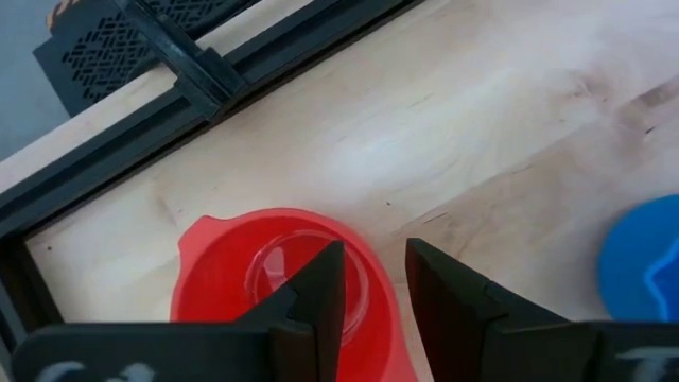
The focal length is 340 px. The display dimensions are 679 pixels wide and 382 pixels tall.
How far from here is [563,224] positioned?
6.60 inches

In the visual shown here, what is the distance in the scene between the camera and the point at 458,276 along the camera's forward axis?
7.7cm

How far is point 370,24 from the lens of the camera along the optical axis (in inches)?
6.81

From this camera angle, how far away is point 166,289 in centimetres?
18.6

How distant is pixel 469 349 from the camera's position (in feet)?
0.21

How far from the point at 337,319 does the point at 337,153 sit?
10.8 cm

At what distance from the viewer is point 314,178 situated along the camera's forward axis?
179mm

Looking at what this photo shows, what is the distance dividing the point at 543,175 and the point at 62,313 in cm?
26.9

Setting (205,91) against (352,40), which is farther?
(352,40)

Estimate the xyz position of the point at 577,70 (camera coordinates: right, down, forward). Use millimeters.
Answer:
(116, -61, 168)

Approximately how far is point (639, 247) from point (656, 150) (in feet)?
0.21

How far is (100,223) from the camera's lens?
189 millimetres

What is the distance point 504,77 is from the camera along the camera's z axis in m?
0.17

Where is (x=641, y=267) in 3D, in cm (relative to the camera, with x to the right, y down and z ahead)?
(11.0, 2.7, 12.5)

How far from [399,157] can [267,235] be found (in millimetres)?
76

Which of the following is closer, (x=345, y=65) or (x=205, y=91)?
(x=205, y=91)

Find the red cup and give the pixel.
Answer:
(282, 278)
